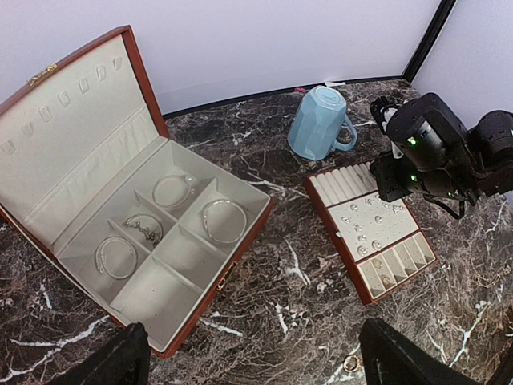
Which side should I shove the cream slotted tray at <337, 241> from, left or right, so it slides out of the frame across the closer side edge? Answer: left
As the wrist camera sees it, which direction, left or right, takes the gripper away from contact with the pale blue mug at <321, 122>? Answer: left
